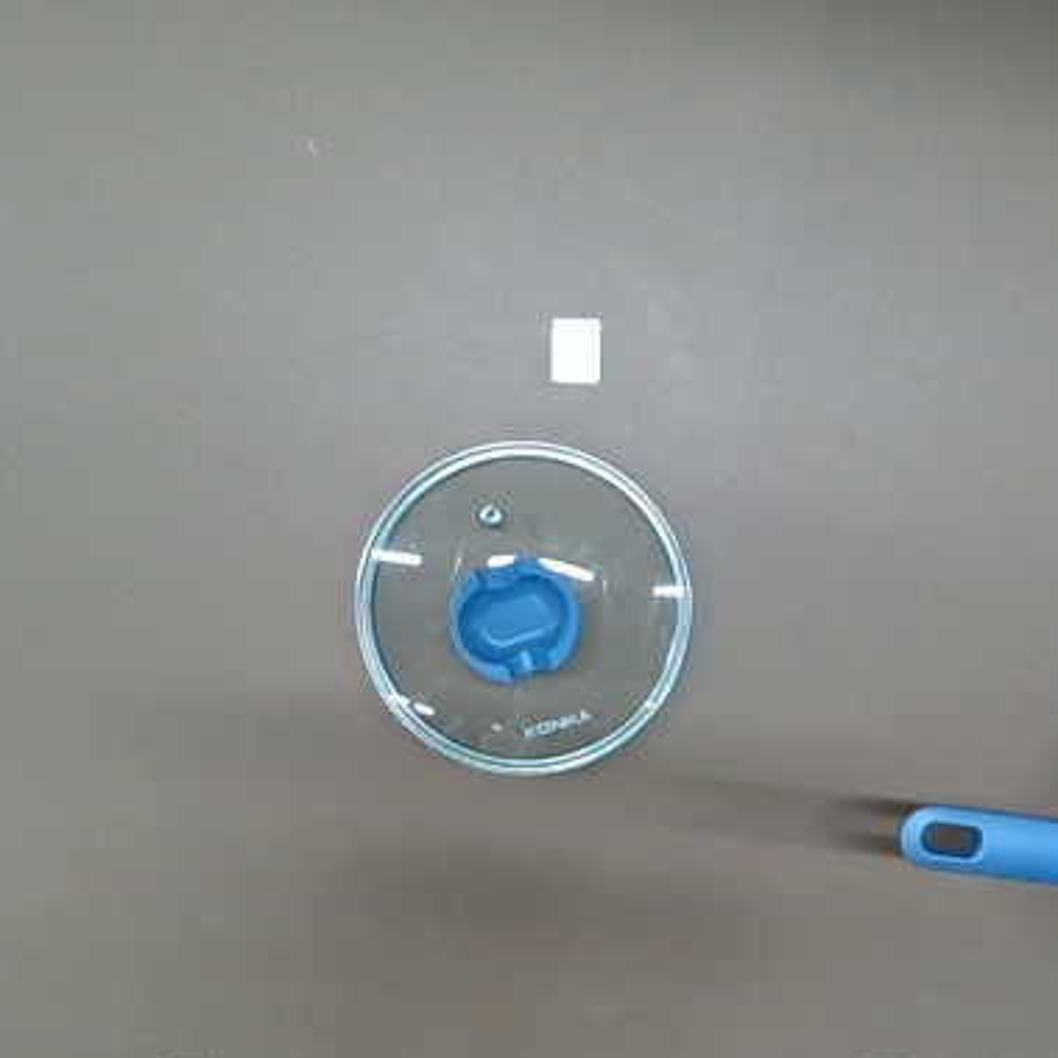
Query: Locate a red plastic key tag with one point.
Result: Red plastic key tag not visible
